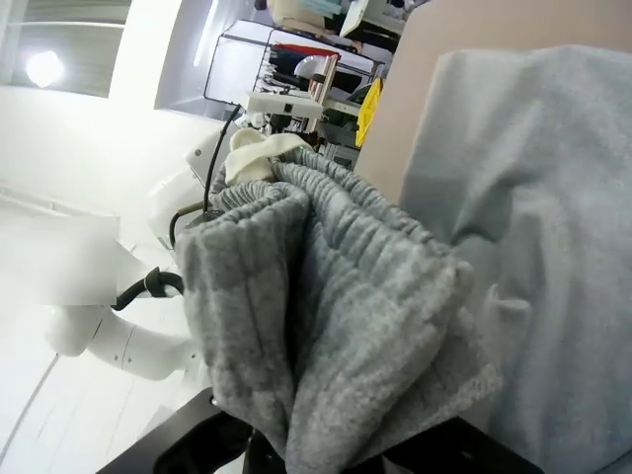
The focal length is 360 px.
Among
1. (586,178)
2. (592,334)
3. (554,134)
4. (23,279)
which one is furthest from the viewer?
(23,279)

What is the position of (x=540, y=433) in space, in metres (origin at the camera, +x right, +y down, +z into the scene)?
(0.122, 0.102, 0.149)

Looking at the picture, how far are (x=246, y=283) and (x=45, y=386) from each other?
3557 mm

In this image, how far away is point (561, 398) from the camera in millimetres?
145

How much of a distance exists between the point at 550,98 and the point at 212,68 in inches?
176.55

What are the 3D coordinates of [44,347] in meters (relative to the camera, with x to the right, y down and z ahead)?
(-2.653, 0.982, 2.677)

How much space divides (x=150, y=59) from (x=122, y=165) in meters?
1.315

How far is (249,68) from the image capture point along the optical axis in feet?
12.785

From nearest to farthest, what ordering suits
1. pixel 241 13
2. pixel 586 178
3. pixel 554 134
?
pixel 586 178 → pixel 554 134 → pixel 241 13

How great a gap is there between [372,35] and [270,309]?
4248mm

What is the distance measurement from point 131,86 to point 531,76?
4.269 metres

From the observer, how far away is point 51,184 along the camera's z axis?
12.318 feet

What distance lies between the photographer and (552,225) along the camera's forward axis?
0.616ft

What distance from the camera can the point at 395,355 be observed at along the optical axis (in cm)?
7.8

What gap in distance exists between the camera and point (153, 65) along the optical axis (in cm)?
335.6

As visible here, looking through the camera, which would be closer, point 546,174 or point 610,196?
point 610,196

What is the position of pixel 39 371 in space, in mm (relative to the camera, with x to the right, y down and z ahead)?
(-2574, 1161, 2451)

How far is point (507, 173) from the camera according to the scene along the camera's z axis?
0.244 metres

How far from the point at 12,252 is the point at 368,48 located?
200.38 inches

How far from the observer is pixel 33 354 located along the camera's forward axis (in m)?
2.551

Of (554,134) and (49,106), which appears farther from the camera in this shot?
(49,106)

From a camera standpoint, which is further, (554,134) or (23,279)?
(23,279)

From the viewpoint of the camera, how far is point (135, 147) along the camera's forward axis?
12.349ft
